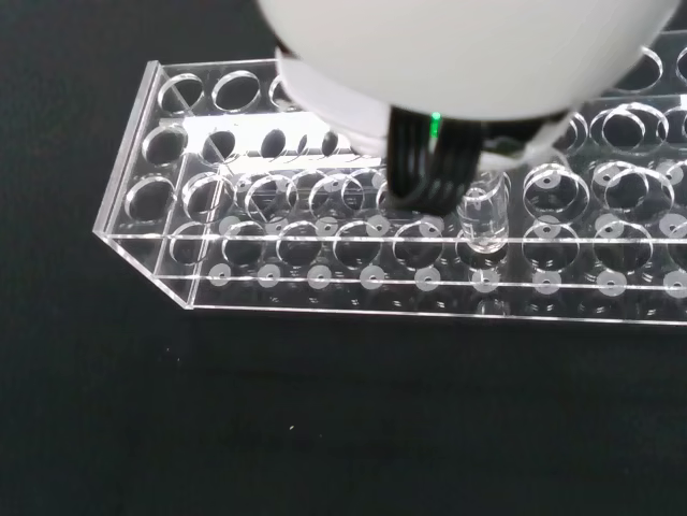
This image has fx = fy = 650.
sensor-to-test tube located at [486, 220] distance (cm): 27.2
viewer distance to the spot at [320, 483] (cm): 25.2
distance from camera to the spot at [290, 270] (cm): 28.9
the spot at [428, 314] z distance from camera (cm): 27.1
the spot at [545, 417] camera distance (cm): 24.4
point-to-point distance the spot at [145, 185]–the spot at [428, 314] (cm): 12.4
